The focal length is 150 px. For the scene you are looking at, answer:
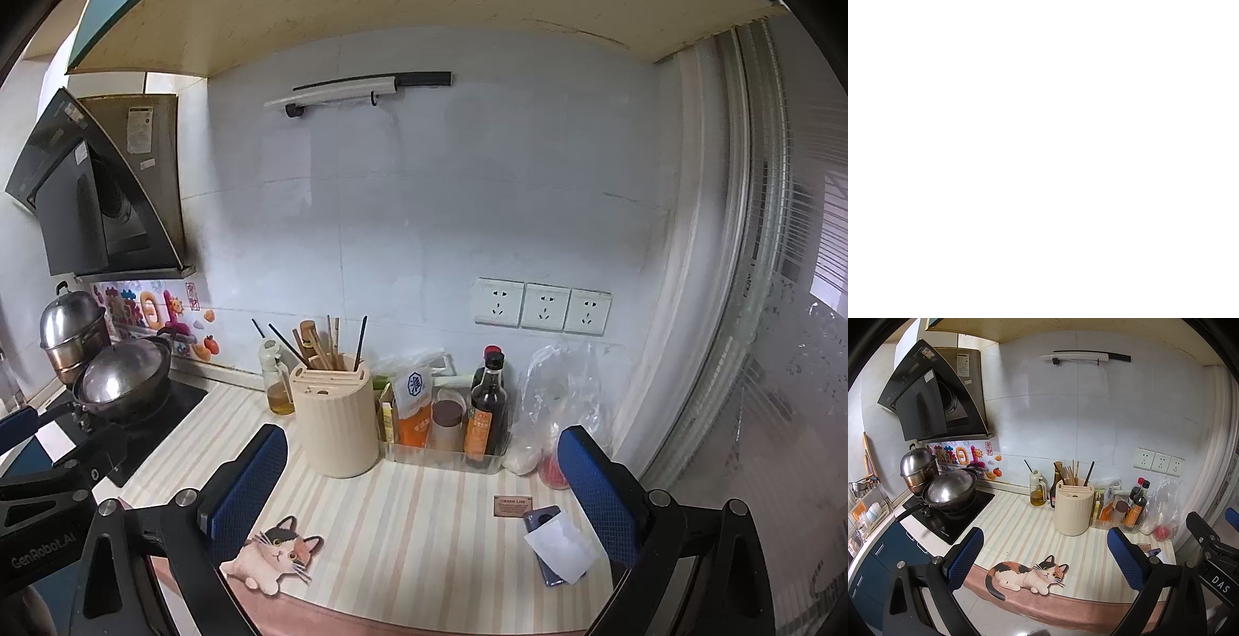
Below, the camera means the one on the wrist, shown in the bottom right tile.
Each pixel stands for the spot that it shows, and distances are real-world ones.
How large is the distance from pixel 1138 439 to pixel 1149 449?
69 mm

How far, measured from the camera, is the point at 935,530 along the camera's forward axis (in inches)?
22.76

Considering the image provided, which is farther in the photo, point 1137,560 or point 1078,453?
point 1078,453

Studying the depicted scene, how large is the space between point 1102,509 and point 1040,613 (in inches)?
17.42

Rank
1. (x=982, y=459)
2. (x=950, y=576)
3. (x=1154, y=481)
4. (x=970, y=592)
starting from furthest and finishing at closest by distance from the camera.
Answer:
(x=970, y=592)
(x=982, y=459)
(x=1154, y=481)
(x=950, y=576)

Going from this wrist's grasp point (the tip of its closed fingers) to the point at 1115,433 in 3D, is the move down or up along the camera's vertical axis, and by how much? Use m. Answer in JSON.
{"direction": "up", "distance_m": 0.232}

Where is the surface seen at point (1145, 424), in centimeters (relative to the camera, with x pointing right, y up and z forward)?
(38.6, 22.6, 44.4)

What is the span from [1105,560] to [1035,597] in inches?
11.09

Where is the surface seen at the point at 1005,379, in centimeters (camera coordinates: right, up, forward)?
(-16.4, 44.8, 51.2)

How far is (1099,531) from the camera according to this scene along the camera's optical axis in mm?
586

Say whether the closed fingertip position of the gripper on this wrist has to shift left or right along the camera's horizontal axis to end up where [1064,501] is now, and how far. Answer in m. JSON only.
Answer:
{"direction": "right", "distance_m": 0.068}

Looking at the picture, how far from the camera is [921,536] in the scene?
1.754 ft

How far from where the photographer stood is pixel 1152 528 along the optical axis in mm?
492

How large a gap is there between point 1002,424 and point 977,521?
47.5cm

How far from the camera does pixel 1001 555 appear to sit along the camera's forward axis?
19.99 inches

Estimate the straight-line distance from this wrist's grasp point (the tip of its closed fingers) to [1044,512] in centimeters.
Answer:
58.4

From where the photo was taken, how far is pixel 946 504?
0.55 metres

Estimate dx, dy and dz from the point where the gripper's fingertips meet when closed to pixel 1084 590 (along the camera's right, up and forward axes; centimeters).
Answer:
(13.0, -30.7, 25.3)

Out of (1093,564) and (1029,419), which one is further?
(1029,419)

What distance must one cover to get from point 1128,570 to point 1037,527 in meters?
0.57

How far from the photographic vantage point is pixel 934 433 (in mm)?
542

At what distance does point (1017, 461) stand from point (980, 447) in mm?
235

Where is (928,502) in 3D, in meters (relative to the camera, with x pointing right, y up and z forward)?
(-0.547, -0.084, 0.551)

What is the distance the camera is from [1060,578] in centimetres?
42.8

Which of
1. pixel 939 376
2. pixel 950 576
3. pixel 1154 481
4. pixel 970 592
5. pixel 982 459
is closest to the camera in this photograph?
pixel 950 576

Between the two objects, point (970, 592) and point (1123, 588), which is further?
point (970, 592)

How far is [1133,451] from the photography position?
0.52 m
